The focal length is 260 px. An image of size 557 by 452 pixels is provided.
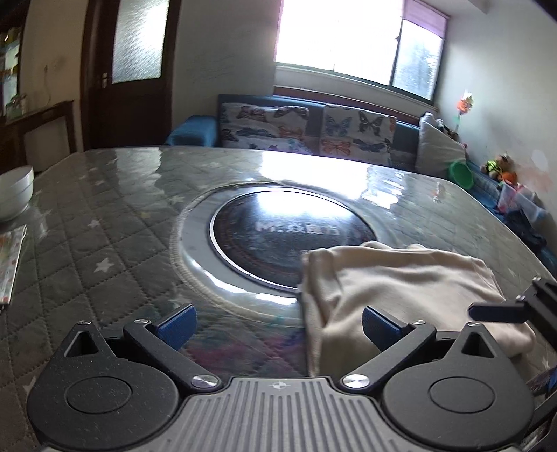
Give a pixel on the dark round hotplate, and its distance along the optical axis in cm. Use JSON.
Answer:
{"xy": [293, 236], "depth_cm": 33.0}

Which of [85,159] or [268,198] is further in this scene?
[85,159]

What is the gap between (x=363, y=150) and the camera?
1.81 m

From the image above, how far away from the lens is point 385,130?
180.4 centimetres

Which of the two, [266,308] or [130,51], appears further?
[130,51]

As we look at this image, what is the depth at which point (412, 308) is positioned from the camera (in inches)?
8.18

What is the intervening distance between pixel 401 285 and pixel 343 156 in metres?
1.69

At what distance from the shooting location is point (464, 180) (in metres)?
1.75

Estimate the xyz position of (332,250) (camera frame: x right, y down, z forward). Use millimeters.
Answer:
(56, 26, 268)

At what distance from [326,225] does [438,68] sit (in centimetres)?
337.0

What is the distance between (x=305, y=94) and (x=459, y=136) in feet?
5.68

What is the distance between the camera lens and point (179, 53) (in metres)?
1.50

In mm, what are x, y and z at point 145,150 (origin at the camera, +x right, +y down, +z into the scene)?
(-327, -191, 562)

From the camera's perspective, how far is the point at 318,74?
2249 mm

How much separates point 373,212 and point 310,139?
1.52m

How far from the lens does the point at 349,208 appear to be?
421 millimetres

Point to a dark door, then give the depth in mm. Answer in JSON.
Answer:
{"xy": [128, 69], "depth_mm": 1695}

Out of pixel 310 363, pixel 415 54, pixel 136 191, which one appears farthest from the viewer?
pixel 415 54

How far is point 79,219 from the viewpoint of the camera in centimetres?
29.2

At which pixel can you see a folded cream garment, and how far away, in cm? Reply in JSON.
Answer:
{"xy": [401, 278], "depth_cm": 25.5}
